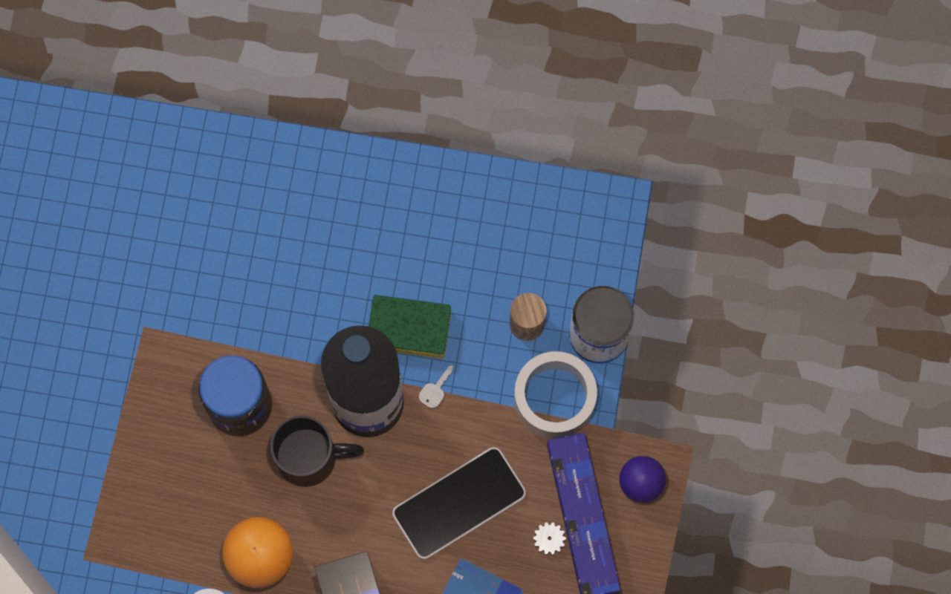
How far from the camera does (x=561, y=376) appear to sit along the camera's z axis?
297.7 cm

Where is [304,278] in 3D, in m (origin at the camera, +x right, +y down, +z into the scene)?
(-0.212, -0.024, 3.006)

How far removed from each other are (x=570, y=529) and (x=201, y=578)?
1.474ft

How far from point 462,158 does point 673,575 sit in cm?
106.9

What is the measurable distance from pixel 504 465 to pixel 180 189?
537 mm

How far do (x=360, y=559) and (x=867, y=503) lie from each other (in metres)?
1.286

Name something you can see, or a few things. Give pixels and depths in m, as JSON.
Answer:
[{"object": "can", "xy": [601, 324], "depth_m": 2.880}, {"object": "phone", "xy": [458, 503], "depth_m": 2.932}]

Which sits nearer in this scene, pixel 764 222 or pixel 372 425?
pixel 372 425

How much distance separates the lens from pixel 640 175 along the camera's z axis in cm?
400.4

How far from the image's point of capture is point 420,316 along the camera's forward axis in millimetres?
2963

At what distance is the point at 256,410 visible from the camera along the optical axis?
2862 mm

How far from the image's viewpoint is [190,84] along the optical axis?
4.040 meters

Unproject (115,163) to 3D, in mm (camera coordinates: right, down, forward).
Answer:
(-453, -168, 3040)

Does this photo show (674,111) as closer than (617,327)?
No

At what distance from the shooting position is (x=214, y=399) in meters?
2.845

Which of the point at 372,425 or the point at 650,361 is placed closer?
the point at 372,425

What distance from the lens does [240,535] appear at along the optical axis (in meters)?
2.858

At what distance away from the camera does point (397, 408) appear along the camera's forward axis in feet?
9.514
